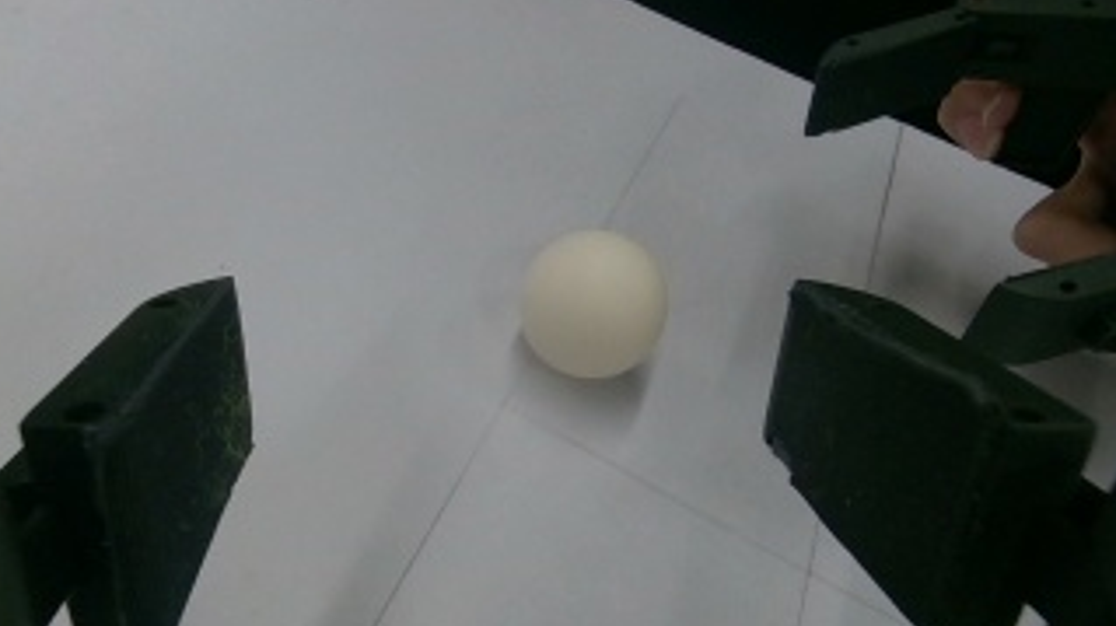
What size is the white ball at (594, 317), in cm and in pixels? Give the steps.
Physical size ≈ 3.7 cm
Endpoints: (594, 232), (594, 375)
Apparent size = 375 − 232 = 143 px
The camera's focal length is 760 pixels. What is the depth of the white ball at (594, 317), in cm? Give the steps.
Depth = focal length × physical size ÷ apparent size = 760 × 3.7 ÷ 143 = 19.7 cm
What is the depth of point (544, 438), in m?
0.205
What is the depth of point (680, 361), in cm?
23.3
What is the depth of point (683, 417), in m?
0.221
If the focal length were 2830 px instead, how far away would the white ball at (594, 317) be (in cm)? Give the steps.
Depth = focal length × physical size ÷ apparent size = 2830 × 3.7 ÷ 143 = 73.2 cm
